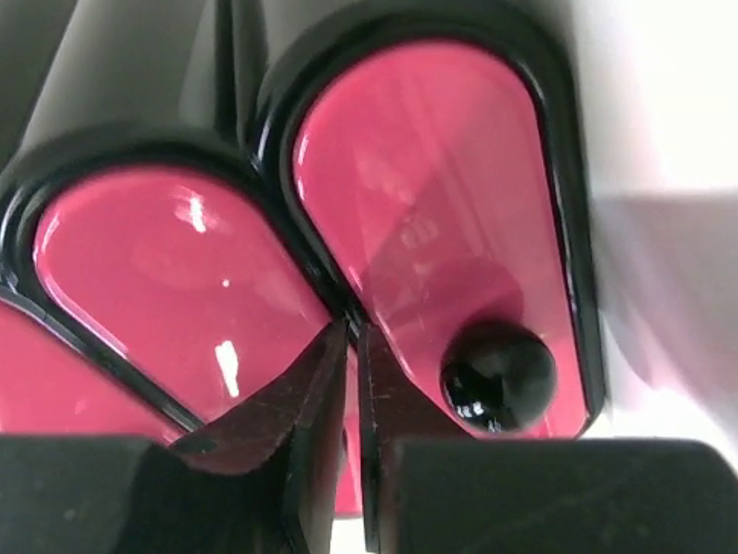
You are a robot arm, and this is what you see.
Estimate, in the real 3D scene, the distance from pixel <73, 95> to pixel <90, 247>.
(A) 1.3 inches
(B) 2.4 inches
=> (A) 1.3 inches
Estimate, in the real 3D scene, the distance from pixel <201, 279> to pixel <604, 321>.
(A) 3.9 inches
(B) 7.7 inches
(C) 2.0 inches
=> (A) 3.9 inches
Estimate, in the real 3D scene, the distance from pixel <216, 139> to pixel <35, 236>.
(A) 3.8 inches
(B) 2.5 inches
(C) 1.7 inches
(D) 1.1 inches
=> (C) 1.7 inches
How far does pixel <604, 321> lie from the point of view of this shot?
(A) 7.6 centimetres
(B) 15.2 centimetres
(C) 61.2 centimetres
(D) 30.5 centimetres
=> (B) 15.2 centimetres
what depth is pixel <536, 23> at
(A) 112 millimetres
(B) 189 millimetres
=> (A) 112 millimetres
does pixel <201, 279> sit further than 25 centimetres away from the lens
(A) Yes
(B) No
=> (B) No
